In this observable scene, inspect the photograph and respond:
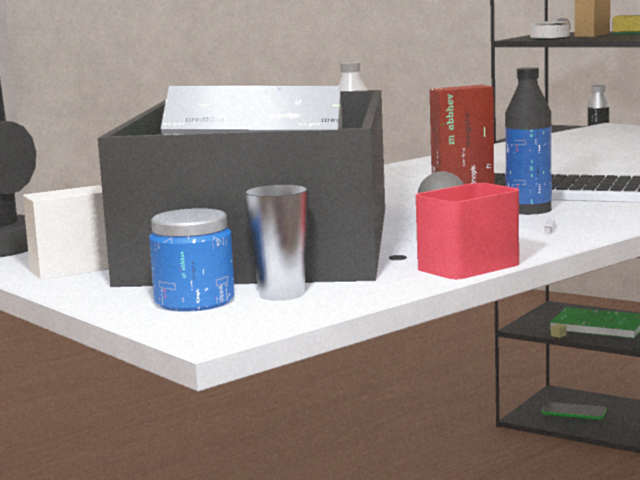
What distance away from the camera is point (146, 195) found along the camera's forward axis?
53.39 inches

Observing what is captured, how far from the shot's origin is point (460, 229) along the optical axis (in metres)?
1.336

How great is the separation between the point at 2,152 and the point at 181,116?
315 mm

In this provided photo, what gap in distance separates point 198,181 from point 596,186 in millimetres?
671

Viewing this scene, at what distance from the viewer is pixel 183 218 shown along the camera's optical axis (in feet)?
4.177

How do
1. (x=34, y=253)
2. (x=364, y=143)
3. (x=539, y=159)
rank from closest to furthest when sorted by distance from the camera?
(x=364, y=143)
(x=34, y=253)
(x=539, y=159)

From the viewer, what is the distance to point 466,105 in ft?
5.522

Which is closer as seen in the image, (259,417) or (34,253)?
(34,253)

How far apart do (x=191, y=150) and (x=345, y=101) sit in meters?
0.417

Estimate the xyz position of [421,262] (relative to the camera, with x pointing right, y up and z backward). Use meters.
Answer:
(0.115, -0.025, -1.387)

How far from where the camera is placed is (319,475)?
2.672 m

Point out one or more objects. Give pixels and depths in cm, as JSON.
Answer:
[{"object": "box", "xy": [66, 232], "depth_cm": 143.4}]

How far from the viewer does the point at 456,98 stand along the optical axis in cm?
167.7

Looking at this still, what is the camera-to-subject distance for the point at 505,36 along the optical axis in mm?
3939

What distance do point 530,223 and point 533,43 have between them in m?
1.129

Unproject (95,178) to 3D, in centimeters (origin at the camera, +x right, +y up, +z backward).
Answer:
(-93.7, 25.7, -511.3)

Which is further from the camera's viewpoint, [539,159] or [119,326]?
[539,159]

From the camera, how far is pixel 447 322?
3745 mm
